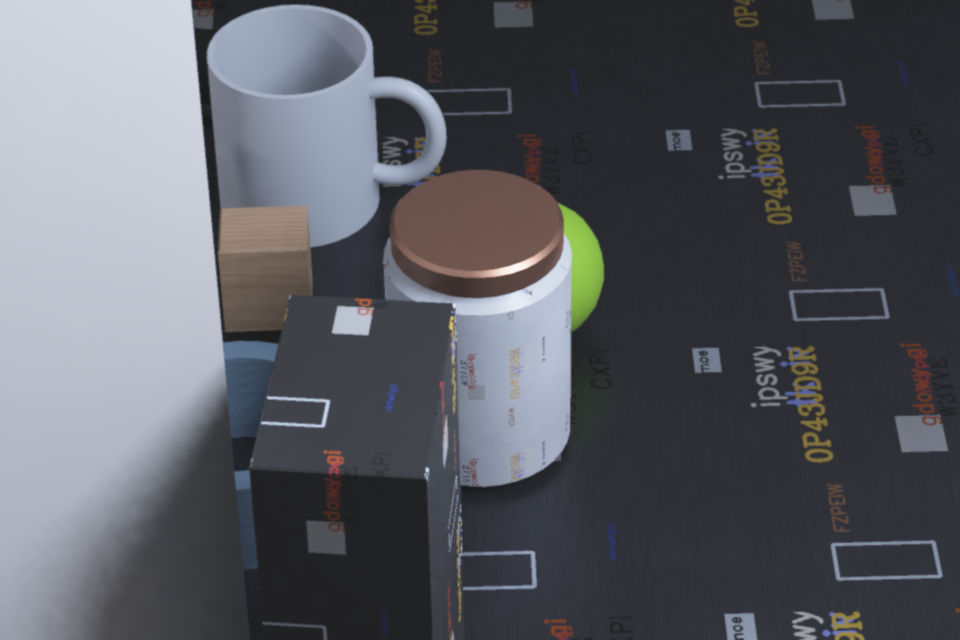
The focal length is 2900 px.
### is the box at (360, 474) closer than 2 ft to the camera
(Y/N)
N

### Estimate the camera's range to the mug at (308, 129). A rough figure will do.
5 ft

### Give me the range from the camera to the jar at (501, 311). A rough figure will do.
4 ft

